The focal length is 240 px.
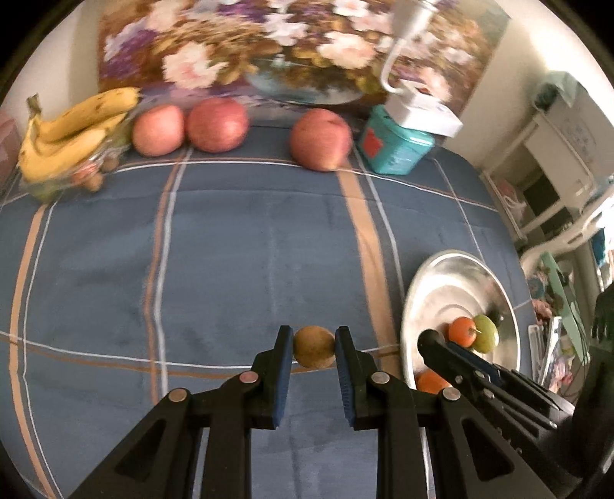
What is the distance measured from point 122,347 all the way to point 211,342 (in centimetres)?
8.1

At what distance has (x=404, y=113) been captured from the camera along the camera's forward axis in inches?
8.48

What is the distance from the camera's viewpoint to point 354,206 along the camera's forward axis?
254 mm

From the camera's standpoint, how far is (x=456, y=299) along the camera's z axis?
0.252 m

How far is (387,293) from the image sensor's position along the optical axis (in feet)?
0.731

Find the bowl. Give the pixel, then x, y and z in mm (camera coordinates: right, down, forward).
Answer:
[453, 276], at (178, 10, 255)

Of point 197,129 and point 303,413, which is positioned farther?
point 197,129

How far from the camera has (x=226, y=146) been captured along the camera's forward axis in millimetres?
230

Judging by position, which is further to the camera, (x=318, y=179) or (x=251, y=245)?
(x=318, y=179)

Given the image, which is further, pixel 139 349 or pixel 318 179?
pixel 318 179

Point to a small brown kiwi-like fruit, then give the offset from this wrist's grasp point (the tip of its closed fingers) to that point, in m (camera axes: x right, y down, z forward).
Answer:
[314, 347], offset (0.002, 0.004, -0.019)

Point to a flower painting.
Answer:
(268, 46)

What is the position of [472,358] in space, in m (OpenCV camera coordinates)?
(0.100, 0.055, 0.113)

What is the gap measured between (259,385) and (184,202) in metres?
0.197

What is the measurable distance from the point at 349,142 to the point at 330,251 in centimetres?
13.8

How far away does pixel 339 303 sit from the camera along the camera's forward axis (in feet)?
0.677

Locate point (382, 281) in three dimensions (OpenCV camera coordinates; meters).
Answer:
(0.072, 0.012, 0.226)

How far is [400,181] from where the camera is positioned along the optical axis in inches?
12.12

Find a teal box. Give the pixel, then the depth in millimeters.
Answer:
(395, 147), 258 millimeters

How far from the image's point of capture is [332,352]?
11.4 cm

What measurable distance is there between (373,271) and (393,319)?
51 millimetres
